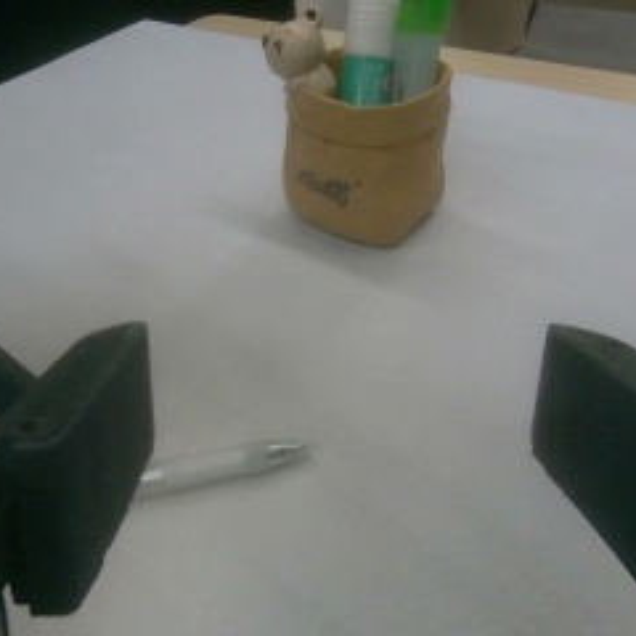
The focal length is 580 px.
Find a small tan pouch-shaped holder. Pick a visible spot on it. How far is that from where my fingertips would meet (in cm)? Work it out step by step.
Where the fingertips would meet: at (336, 351), depth ≈ 11.2 cm
Small tan pouch-shaped holder: at (364, 152), depth ≈ 26.3 cm
Forward = object depth - fingertip depth = 26.3 - 11.2 = 15.1 cm
Right of the fingertips ≈ 2.5 cm
Down from the fingertips ≈ -8.2 cm
Straight-line distance = √(forward² + right² + down²) = √(15.1² + 2.5² + (-8.2)²) = 17.4 cm
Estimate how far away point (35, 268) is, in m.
0.320
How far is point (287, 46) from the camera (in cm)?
25.4
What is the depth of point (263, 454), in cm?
21.0
